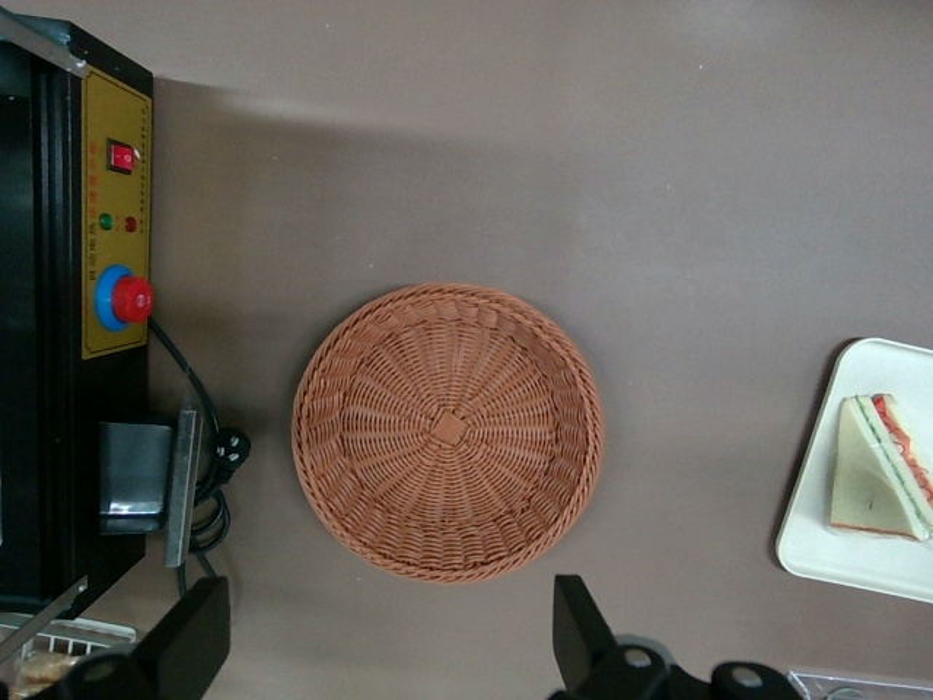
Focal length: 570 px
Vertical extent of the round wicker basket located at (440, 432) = 5.6 cm
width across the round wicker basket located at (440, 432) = 28.9 cm
